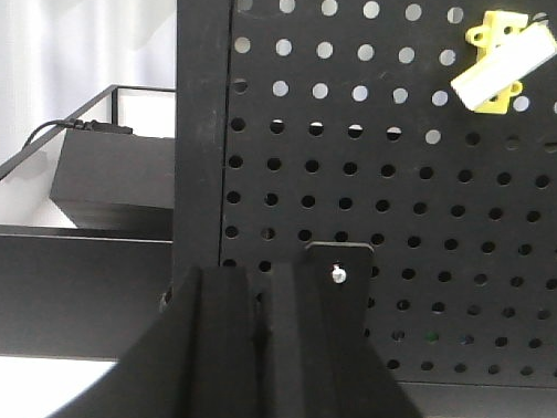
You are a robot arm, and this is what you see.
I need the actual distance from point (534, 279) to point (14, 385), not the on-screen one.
As the crow flies, point (534, 279) to point (14, 385) is 25.4 centimeters.
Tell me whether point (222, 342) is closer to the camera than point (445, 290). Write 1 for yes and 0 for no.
1
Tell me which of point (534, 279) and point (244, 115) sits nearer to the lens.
In this photo, of point (534, 279) and point (244, 115), the one closer to the camera is point (244, 115).
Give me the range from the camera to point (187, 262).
From where the picture was taken, point (187, 262) is about 24.1 centimeters away.
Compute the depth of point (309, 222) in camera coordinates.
The distance between the lens and point (309, 222) is 23.7 centimeters.
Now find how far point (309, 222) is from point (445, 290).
The segment joining point (445, 290) and point (309, 222) has a length of 6.9 centimeters.
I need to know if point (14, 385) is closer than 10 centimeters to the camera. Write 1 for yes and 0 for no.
0
